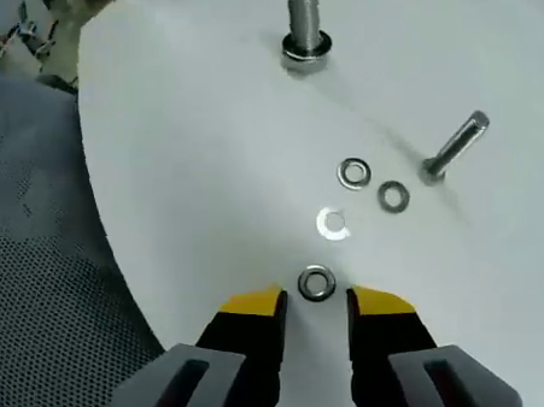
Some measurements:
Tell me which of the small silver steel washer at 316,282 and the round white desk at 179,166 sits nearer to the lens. small silver steel washer
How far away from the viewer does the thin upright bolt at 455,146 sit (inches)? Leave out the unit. 3.7
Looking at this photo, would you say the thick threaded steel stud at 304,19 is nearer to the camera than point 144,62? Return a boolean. True
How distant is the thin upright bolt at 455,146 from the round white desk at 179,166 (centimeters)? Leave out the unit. 15.9
